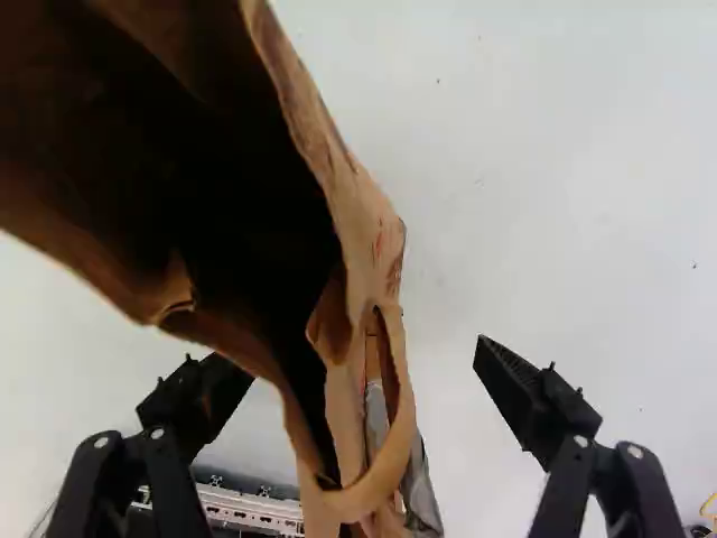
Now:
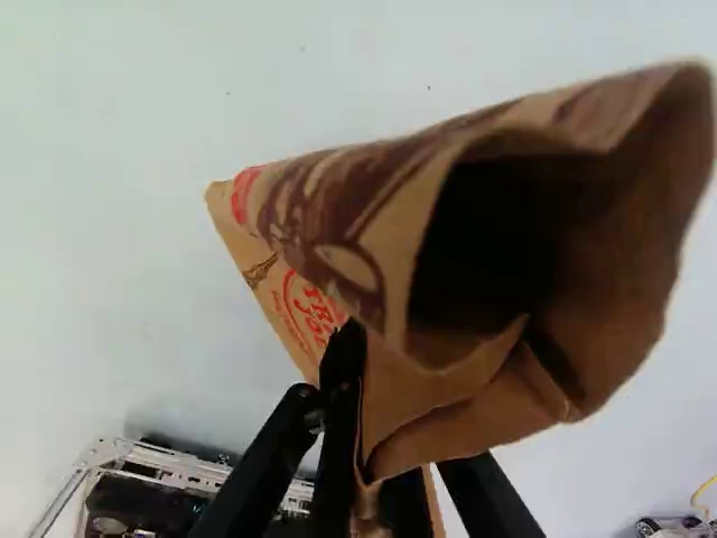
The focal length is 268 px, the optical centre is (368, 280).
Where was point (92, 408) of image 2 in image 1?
[74, 428]
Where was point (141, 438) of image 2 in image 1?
hidden
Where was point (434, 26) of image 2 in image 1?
[445, 11]
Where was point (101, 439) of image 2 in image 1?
hidden
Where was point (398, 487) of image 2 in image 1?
on the gripper
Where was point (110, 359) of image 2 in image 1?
[91, 377]
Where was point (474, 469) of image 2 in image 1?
on the gripper
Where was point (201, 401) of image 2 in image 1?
hidden
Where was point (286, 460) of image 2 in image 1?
on the gripper
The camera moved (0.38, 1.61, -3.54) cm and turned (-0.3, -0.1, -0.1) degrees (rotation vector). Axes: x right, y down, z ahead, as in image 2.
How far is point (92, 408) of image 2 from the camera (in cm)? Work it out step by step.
Match in image 1: (74, 428)
Lens distortion: too large to triangulate
Depth ≈ 47.5 cm
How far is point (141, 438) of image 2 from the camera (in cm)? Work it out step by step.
Match in image 1: hidden, so can't triangulate
Depth ≈ 52.2 cm
